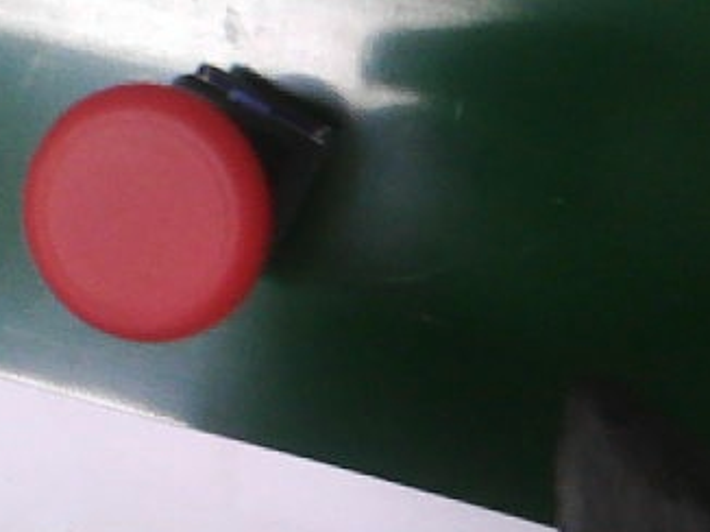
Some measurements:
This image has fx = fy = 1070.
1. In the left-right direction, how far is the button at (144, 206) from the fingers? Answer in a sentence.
The lateral offset of the button at (144, 206) from the gripper fingertips is 1.8 cm to the left.
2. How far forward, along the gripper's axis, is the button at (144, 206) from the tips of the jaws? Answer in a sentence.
Moving straight along its axis, the tool tip reaches the level of the button at (144, 206) after 5.3 cm.
